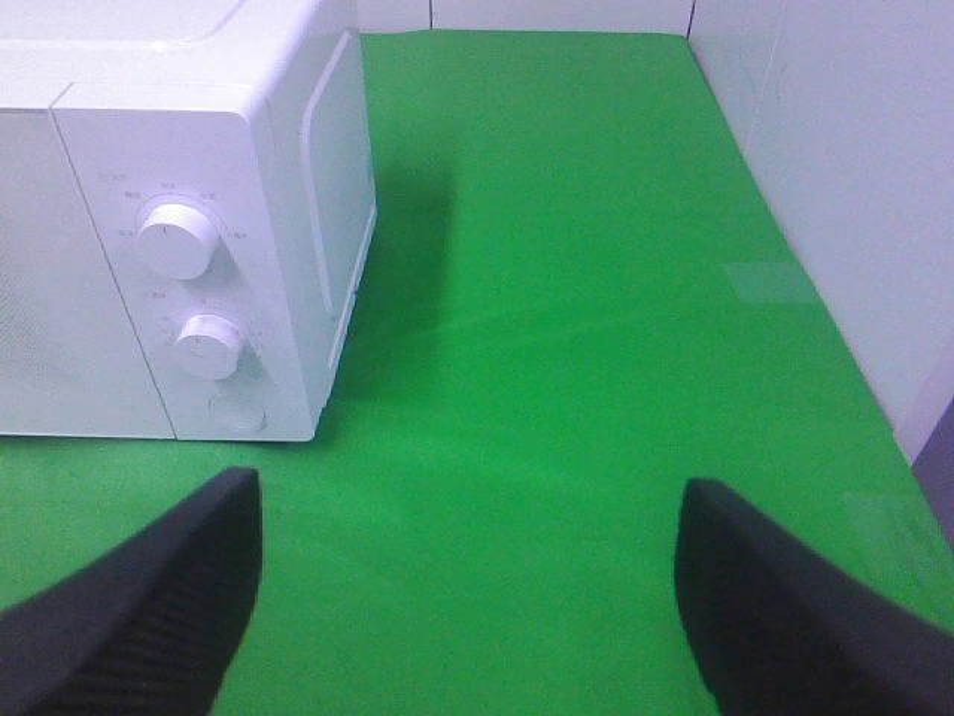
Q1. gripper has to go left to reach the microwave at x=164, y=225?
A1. Yes

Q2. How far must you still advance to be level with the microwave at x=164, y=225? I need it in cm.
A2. Roughly 27 cm.

